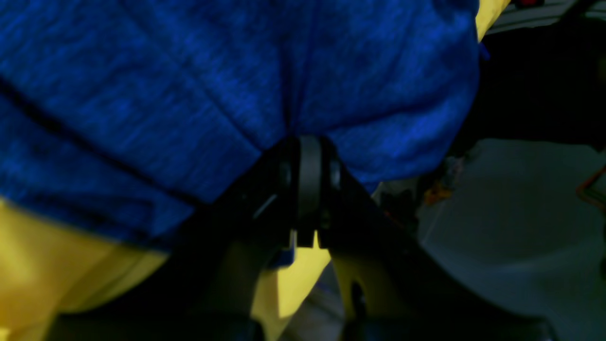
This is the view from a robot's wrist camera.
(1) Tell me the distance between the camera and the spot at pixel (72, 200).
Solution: Around 7.7 cm.
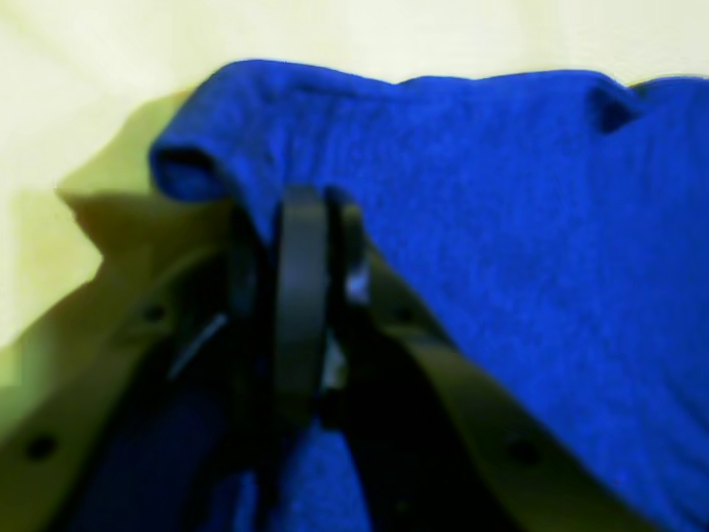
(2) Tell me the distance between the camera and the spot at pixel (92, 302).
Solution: Around 11.5 cm.
